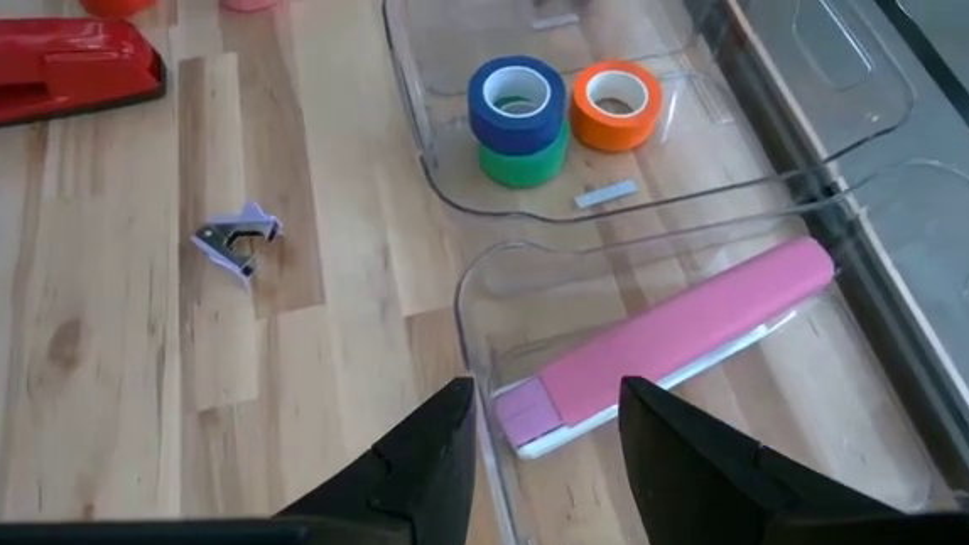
one word, left or right: which side of the red stapler near (41, 68) is the green roll near (517, 171) on in the picture?

right

Which side of the green roll near (517, 171) is the pink stapler near (664, 346) on in the image, left or right?

right

Is the blue roll near (517, 95) positioned on the right or on the left of the pink stapler near (664, 346), as seen in the image?

left

From the camera's view, does the red stapler near (41, 68) sit to the right or to the left of the orange tape roll near (611, 129)?

left

Is the pink stapler near (664, 346) narrow enough to fit between gripper fingers opened all the way to 0.02 metres?

no

Is the blue roll near (517, 95) narrow enough to go between the gripper's fingers at their full opening of 0.04 metres?

no

In the image, should the pink stapler near (664, 346) move up or down to reach the green roll near (517, 171)?

up

Which way in the image, up or down, should the robot move the green roll near (517, 171) to put it at the red stapler near (41, 68)?

up

